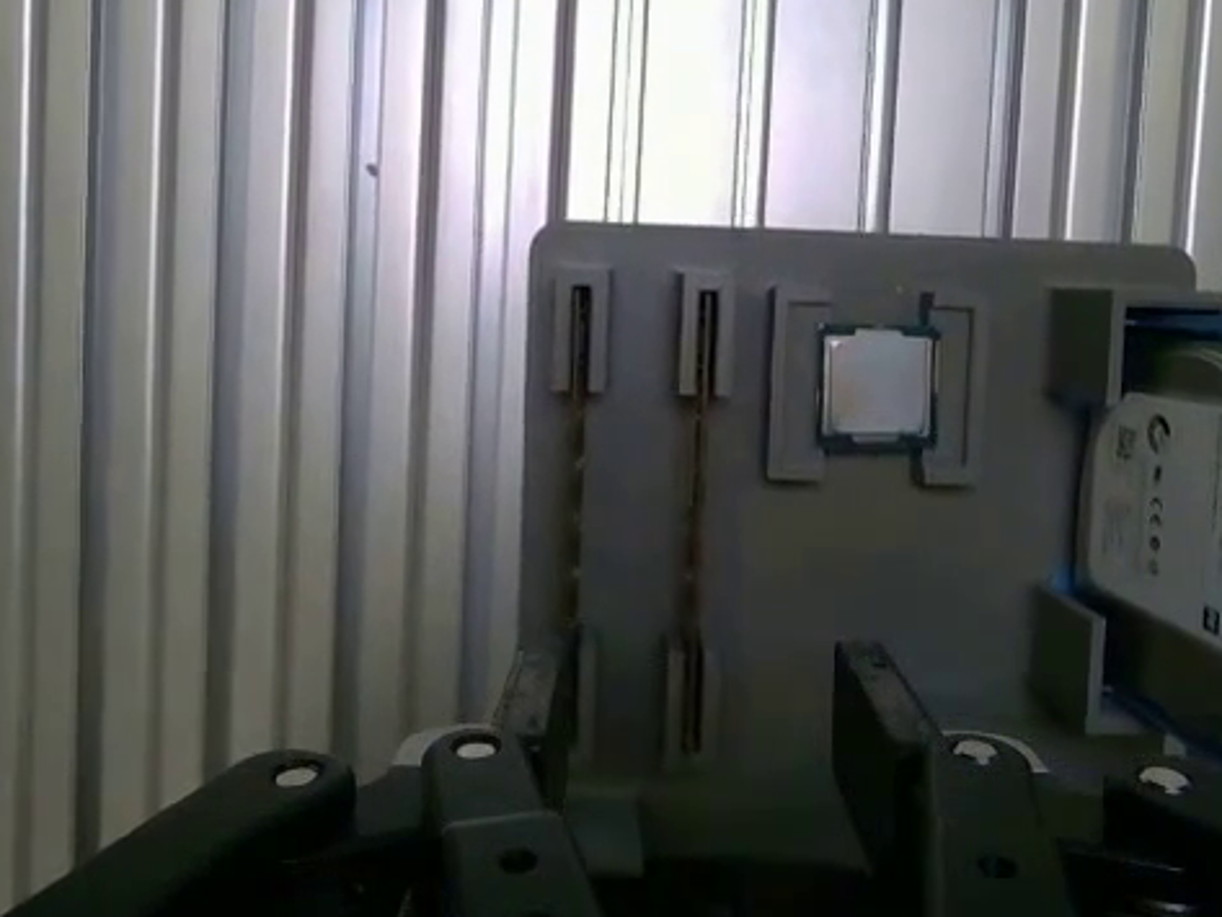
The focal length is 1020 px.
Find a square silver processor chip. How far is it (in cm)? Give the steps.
Position in the image: (877, 373)
Edges: (878, 326), (878, 450)
Span in pixels = 450 − 326 = 124 px
Physical span ≈ 3.7 cm
Distance = focal length × physical span ÷ span in pixels = 1020 × 3.7 ÷ 124 = 30.4 cm
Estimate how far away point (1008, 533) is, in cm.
31.7
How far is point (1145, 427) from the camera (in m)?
0.28
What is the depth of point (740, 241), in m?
0.31
